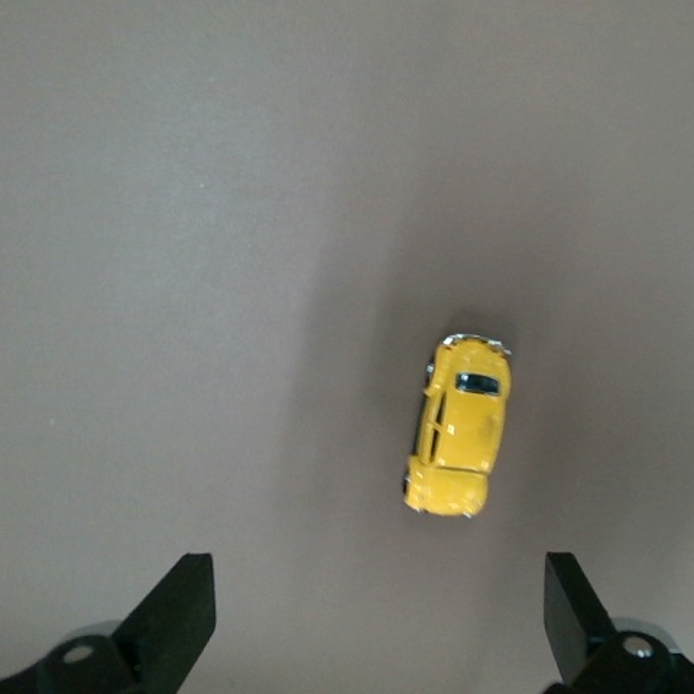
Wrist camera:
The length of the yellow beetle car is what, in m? 0.100
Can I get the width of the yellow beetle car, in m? 0.044
